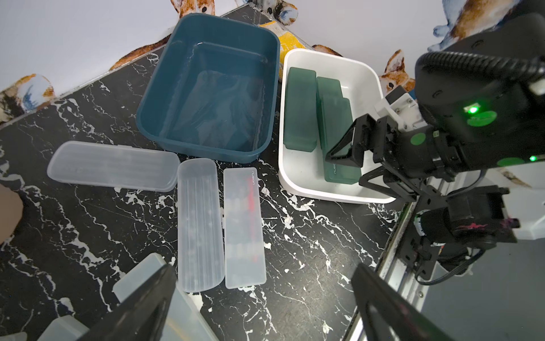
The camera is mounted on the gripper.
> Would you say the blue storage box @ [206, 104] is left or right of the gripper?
Pretty sure it's left.
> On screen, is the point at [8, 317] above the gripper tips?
No.
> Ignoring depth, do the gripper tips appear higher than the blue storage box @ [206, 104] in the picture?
No.
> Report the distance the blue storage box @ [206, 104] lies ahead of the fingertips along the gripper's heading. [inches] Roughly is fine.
Still 16 in.
